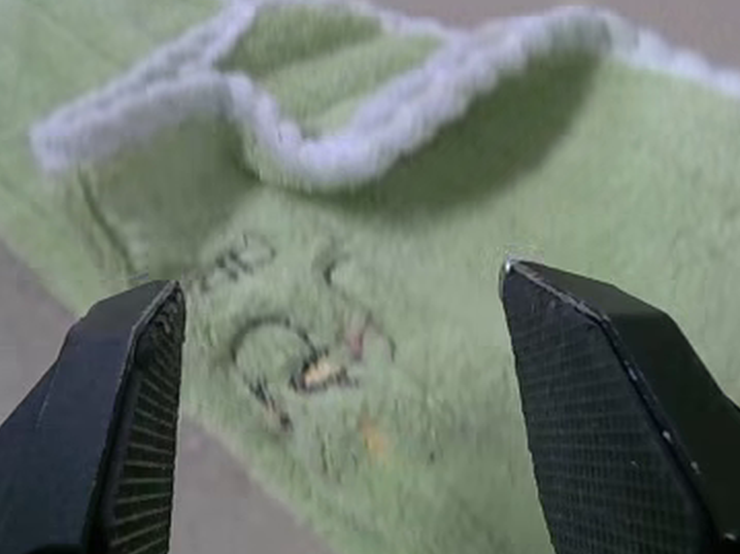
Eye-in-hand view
The spot at pixel (572, 377) appears at a camera distance of 8.6 centimetres.
In camera coordinates, the spot at pixel (357, 182) has a depth of 17.2 centimetres.
In the depth comparison of the spot at pixel (619, 48) and the spot at pixel (652, 392), the closer one is the spot at pixel (652, 392).
